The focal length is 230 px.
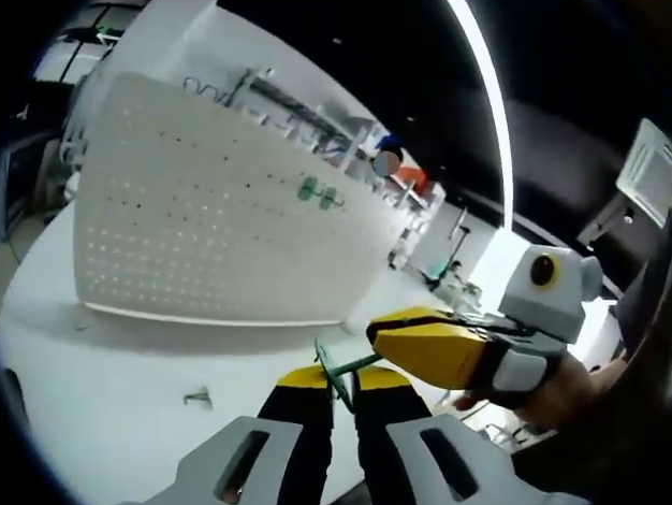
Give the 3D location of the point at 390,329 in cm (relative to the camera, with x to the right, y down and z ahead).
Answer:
(2.4, 3.4, 9.5)

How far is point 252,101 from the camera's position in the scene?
6.781ft

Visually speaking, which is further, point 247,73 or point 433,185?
point 433,185

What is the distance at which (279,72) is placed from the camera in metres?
2.06

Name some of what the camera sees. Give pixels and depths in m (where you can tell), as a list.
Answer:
- white perforated mounting plate (207,225): 0.306 m
- thin green hook assembly (338,370)
- white table (111,370)

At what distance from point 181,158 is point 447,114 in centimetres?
335.8

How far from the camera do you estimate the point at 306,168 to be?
1.179 ft

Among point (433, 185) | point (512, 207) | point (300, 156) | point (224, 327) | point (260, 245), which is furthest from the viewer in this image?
point (433, 185)

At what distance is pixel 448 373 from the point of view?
0.245 feet

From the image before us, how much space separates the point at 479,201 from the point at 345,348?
535.1cm

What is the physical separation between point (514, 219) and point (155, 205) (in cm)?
559.0

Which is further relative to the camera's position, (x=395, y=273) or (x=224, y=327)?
(x=395, y=273)

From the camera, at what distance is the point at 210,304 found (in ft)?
1.23

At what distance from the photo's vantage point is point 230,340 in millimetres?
387

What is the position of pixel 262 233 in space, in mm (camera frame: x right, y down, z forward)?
(-125, -32, 374)

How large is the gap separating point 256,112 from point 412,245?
161.63 inches

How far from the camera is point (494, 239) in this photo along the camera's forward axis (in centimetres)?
459.4

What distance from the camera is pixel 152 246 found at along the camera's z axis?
10.27 inches
